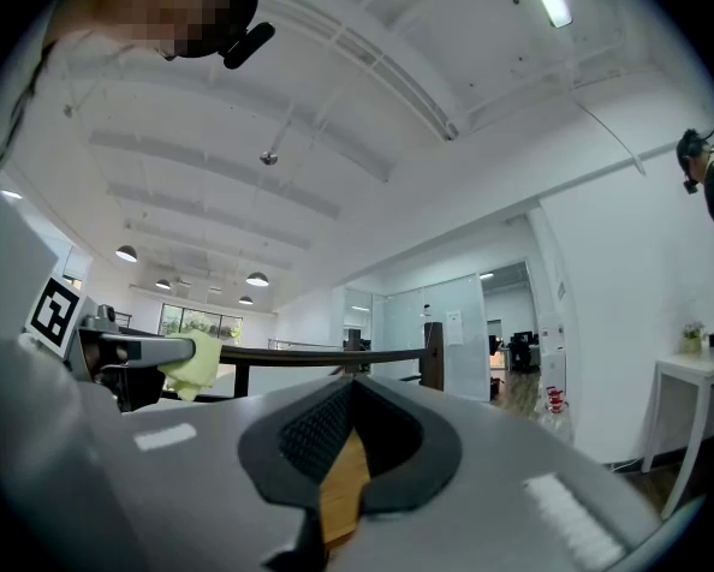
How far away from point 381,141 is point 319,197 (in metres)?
1.722

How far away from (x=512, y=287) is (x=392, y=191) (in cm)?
540.9

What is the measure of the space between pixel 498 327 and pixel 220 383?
7613 millimetres

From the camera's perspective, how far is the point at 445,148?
1948 millimetres

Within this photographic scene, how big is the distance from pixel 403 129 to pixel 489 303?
6.063 meters

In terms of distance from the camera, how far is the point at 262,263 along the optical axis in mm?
5329

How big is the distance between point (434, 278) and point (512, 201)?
2.867 metres

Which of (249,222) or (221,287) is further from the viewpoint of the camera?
(221,287)

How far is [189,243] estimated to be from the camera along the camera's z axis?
157.07 inches

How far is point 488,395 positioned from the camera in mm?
2671

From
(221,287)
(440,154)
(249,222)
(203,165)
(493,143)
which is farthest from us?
(221,287)

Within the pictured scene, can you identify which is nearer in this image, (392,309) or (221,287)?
(392,309)

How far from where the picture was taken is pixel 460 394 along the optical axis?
3.095 meters

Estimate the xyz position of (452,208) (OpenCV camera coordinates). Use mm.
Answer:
(1061, -858, 1793)

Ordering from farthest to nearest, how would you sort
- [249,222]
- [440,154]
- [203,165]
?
[249,222] → [203,165] → [440,154]

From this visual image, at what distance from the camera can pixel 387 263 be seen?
265.9 cm

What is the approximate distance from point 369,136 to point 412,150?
70.6cm

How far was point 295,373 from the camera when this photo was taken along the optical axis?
2.320 meters

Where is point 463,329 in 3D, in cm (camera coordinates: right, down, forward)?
(218.7, 90.1, 338.1)

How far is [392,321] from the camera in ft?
16.024

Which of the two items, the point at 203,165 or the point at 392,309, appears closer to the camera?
the point at 203,165

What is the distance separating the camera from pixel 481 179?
1.543 metres

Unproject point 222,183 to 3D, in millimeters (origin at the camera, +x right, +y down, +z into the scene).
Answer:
(-2645, -2044, 2802)
